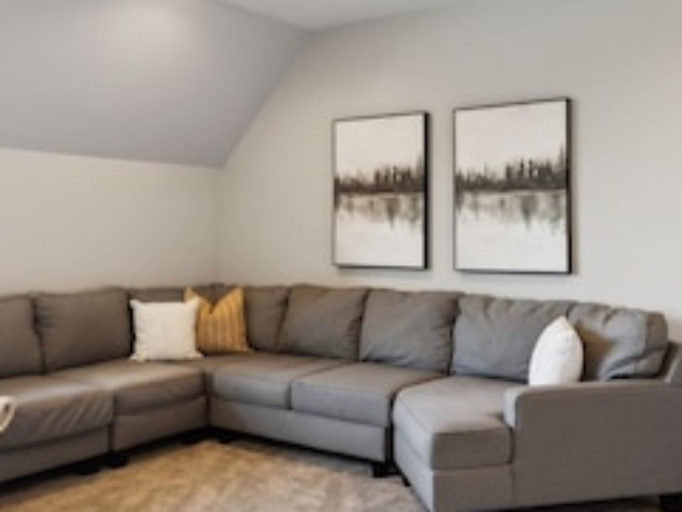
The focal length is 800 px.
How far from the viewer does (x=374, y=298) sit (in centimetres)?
484

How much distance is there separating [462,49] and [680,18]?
128cm

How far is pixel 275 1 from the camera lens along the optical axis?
4.80 m

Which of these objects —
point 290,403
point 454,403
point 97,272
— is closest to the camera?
point 454,403

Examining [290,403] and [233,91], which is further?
[233,91]

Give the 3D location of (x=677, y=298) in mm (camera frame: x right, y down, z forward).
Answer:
(1698, 212, 3846)

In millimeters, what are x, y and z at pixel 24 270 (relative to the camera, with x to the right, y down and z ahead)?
(-1828, 78, 4963)

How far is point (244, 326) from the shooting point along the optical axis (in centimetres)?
533

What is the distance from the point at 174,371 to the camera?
15.1ft

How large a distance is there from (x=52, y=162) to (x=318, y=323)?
6.16 ft

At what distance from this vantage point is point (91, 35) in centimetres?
454

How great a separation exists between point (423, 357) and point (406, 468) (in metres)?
0.92

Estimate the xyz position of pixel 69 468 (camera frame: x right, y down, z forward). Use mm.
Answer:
(-1345, 1072, 4272)

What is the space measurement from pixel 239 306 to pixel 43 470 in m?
1.64

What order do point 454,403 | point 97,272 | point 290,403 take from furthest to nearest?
point 97,272
point 290,403
point 454,403

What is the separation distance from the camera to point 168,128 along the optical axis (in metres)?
5.41

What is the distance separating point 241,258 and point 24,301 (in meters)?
1.62

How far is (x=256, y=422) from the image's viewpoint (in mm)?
4473

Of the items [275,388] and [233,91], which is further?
[233,91]

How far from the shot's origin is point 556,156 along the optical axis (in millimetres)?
4221

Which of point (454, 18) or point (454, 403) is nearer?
point (454, 403)

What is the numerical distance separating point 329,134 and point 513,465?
280 centimetres

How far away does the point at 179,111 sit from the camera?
535 centimetres
